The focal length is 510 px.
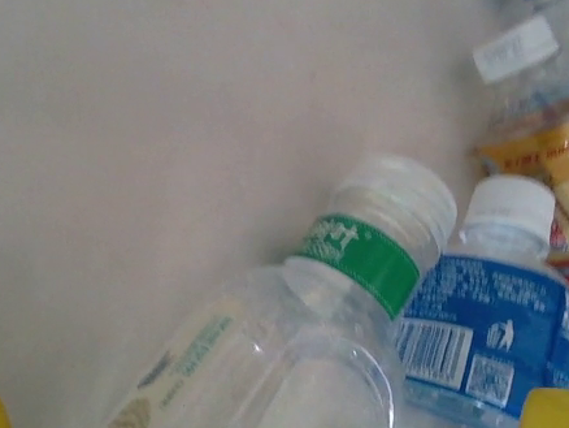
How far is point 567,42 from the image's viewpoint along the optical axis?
0.238 m

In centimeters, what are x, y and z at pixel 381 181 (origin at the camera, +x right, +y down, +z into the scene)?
(3.0, -1.0, 16.4)

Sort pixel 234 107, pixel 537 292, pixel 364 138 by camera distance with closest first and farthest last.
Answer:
pixel 537 292
pixel 234 107
pixel 364 138

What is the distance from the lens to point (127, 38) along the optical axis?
16.4 cm

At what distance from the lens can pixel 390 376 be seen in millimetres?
141

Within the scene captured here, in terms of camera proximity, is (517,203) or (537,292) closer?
(537,292)

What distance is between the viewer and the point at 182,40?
17.5 cm

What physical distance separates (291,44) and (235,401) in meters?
0.136

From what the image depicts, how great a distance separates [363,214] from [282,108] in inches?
2.33

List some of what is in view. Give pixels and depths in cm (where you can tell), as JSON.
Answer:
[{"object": "green band", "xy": [361, 262]}, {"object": "blue-labelled bottle", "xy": [485, 319], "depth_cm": 16.1}]

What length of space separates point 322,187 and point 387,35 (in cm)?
7.9

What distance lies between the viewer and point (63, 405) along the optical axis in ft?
0.459

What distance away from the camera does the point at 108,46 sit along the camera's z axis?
6.32 inches

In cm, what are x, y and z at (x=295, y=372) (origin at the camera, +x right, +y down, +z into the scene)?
(0.3, 3.9, 12.6)

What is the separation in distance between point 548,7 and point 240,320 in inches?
8.75

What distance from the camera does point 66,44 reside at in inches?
6.05

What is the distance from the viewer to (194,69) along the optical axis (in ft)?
0.576

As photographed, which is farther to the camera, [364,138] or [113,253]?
[364,138]
